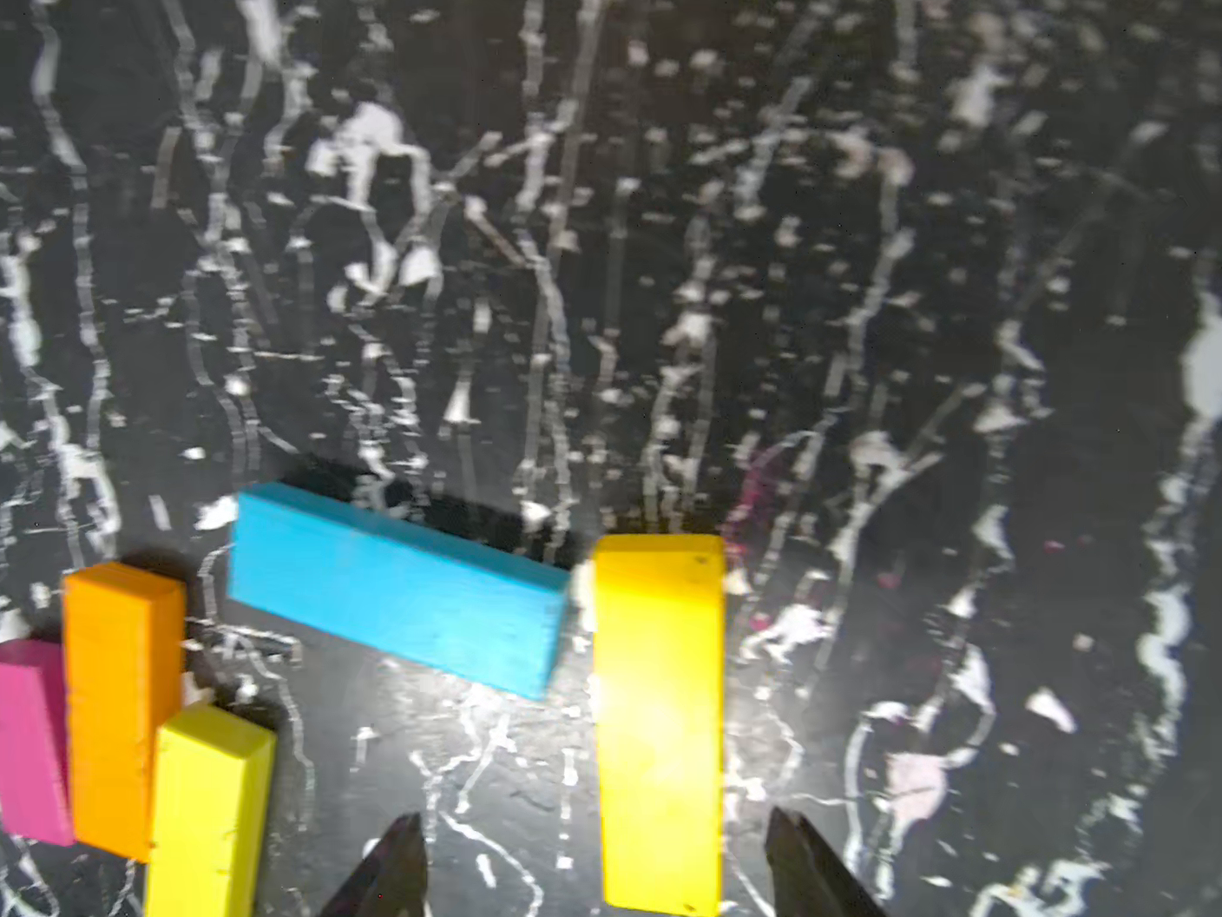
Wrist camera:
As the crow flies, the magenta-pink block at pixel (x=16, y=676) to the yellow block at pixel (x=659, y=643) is twenty centimetres.
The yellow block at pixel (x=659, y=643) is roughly three centimetres across.
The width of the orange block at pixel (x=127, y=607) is three centimetres.
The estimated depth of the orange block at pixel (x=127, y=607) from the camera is seventeen centimetres.
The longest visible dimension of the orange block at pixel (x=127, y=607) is nine centimetres.
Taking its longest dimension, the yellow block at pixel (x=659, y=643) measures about nine centimetres.
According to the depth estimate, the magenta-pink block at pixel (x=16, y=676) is eighteen centimetres from the camera.
